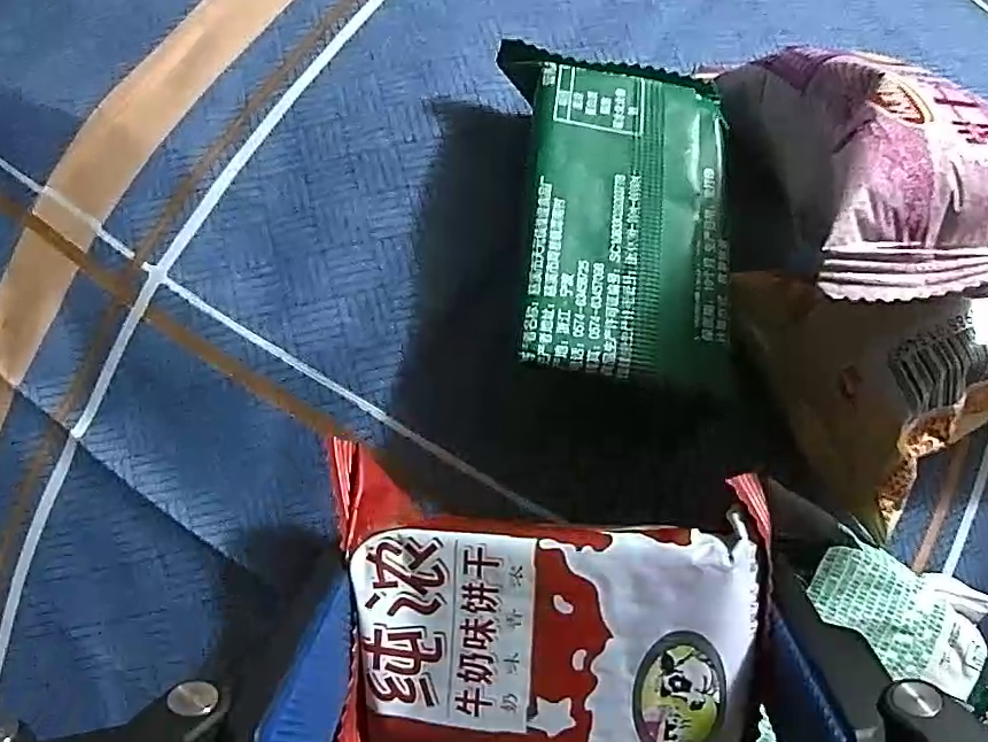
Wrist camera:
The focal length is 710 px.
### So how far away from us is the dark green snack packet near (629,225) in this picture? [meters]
0.131 meters.

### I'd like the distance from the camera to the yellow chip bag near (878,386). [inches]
4.9 inches.

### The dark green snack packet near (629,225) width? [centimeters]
3.8 centimeters.

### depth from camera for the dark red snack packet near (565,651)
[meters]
0.098 meters.

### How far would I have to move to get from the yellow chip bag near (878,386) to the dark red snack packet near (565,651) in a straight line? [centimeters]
7.6 centimeters.

